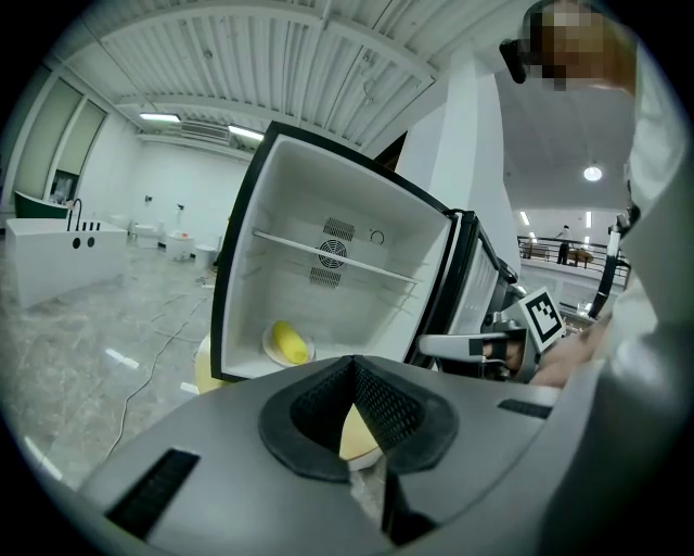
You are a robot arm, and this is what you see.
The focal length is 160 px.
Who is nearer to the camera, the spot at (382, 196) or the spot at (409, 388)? The spot at (409, 388) is nearer.
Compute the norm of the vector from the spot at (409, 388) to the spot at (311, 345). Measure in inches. About 15.9 inches apart.
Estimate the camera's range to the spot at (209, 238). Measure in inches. I'd say 114.1 inches.
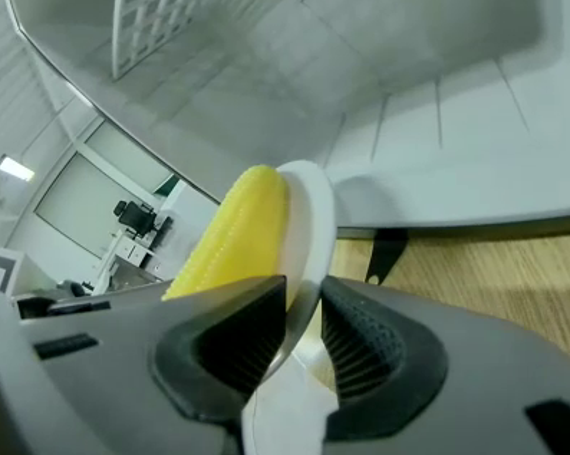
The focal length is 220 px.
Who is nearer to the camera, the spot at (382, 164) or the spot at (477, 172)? The spot at (477, 172) is nearer.
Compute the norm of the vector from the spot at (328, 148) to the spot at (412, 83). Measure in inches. About 5.0 inches apart.
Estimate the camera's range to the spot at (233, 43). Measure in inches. I'd say 10.0 inches.
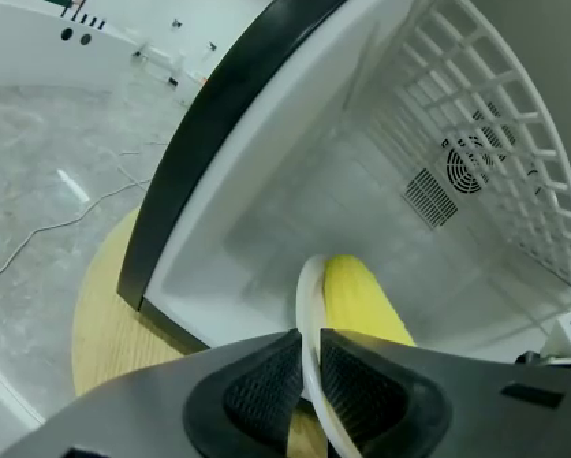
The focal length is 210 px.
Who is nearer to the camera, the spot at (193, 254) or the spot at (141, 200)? The spot at (193, 254) is nearer.
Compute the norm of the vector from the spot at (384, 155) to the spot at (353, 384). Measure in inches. About 10.3 inches apart.
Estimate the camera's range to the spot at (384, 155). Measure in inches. I'd say 9.7 inches.
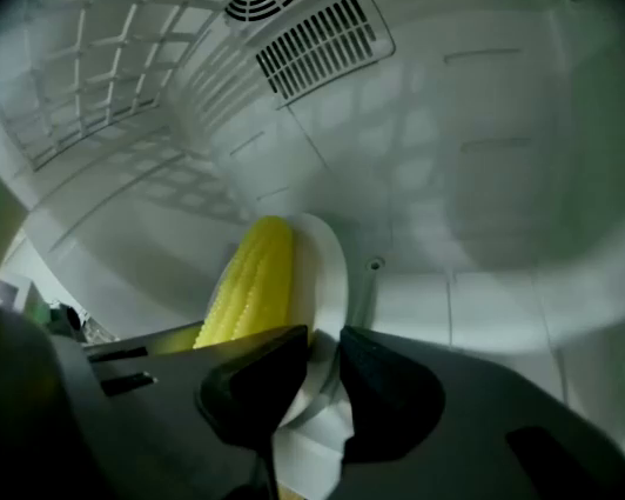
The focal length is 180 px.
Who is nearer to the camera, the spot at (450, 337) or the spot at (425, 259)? The spot at (450, 337) is nearer.
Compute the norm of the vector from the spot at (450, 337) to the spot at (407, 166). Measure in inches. About 4.8 inches apart.
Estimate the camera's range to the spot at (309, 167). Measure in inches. I'd say 6.0 inches.
